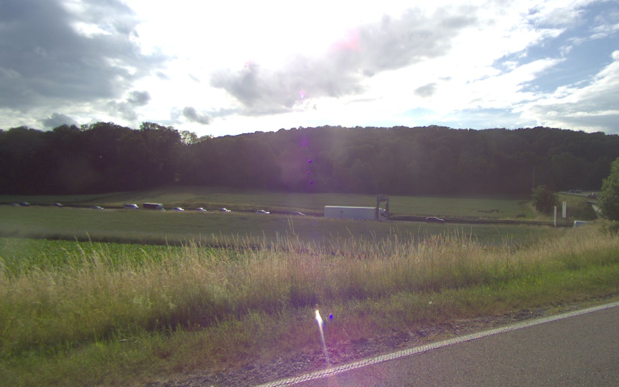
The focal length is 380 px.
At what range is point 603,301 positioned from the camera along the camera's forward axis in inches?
233

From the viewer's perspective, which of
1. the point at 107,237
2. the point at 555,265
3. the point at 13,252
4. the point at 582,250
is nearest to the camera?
the point at 555,265

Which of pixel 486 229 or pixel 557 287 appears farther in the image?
pixel 486 229

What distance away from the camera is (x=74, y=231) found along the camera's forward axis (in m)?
35.5

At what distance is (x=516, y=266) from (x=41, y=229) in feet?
136

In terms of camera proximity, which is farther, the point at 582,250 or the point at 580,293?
the point at 582,250

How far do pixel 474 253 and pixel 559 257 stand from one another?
2.66 meters

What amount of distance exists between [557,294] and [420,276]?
2.23 m

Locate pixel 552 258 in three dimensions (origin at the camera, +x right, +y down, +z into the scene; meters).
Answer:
(6.43, 1.66, 9.87)

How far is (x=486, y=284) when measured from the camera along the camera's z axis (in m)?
6.91

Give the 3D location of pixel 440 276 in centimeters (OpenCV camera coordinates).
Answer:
(251, 152, 716)

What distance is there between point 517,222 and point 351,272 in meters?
81.8

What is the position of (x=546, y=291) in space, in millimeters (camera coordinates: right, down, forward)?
(3995, 1586, 6282)

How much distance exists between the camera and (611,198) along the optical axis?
38.3 metres

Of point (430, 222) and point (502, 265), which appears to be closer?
point (502, 265)

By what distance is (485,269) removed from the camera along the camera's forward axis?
7.86 m

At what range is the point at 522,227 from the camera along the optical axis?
64.1 metres

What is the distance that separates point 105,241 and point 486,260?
30.5 metres

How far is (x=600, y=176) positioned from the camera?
3956 cm

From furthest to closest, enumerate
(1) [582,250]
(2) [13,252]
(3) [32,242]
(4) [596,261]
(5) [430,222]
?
1. (5) [430,222]
2. (3) [32,242]
3. (2) [13,252]
4. (1) [582,250]
5. (4) [596,261]

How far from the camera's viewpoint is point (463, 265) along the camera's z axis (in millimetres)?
7733

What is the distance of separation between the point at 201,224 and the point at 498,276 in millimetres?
65696

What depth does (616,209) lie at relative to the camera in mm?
37710
